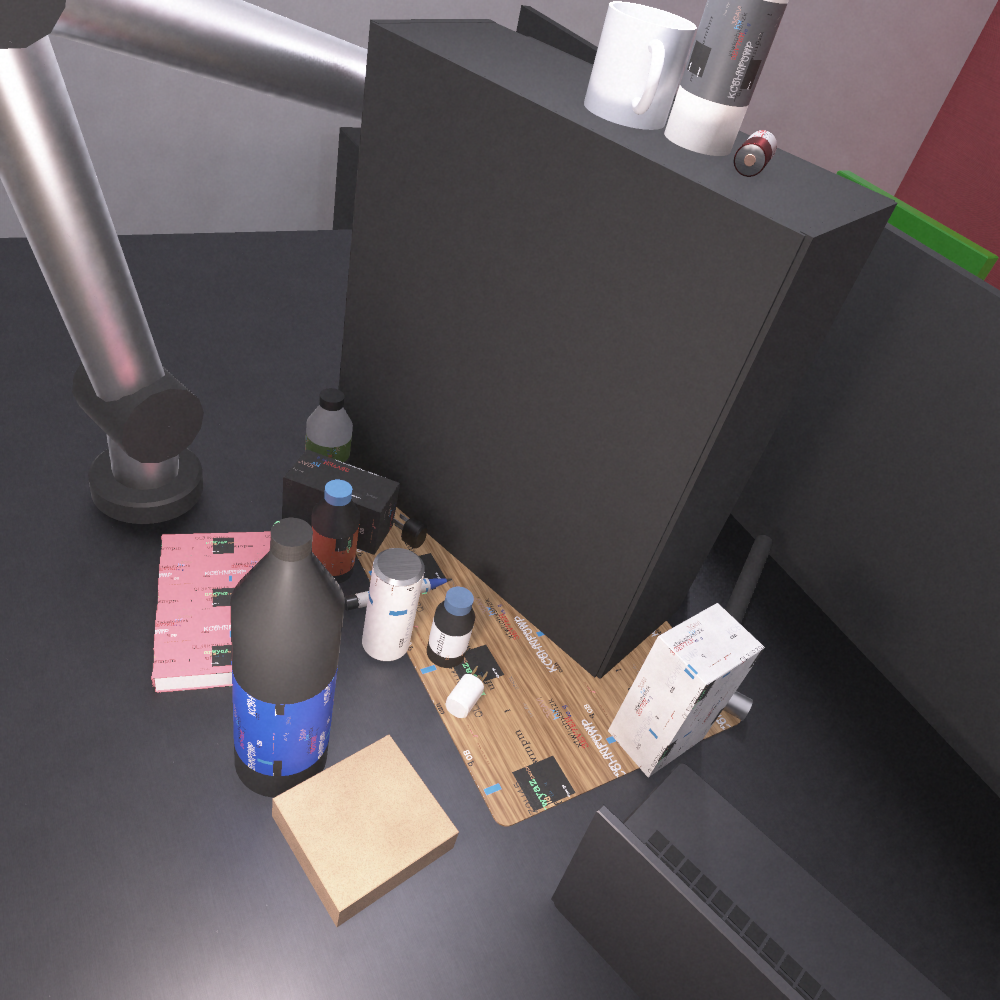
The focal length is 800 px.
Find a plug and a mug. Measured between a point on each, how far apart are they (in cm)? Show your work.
Plug: at (465, 694), depth ≈ 84.6 cm
Mug: at (638, 65), depth ≈ 66.3 cm
Offset across the image ≈ 58.3 cm
Depth offset = 84.6 − 66.3 = 18.3 cm
Total distance = √(offset across the image² + depth offset²) = √(58.3² + 18.3²) = 61.1 cm
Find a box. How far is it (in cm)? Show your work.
Position in the image: (363, 827)
Edge pixels: (301, 865), (423, 782)
Span in the image = √((423 − 301)² + (865 − 782)²) = 148 px
True span ≈ 12.8 cm
Depth = focal length × true span ÷ span in the image = 800 × 12.8 ÷ 148 = 69.2 cm
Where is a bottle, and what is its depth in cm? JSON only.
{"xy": [336, 530], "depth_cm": 90.2}
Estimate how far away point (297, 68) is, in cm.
81.1
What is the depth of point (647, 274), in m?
0.680
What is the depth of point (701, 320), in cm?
66.3
